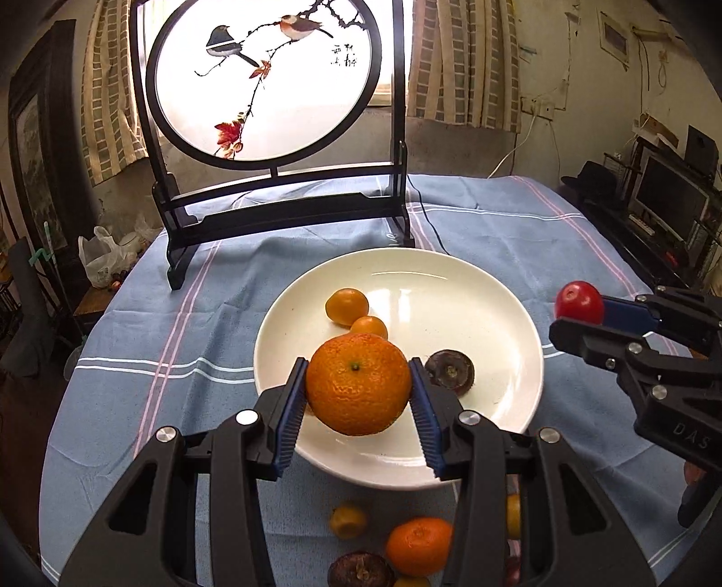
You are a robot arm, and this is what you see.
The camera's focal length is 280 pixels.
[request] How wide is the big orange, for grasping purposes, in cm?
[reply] 4.0 cm
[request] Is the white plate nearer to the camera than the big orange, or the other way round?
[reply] the big orange
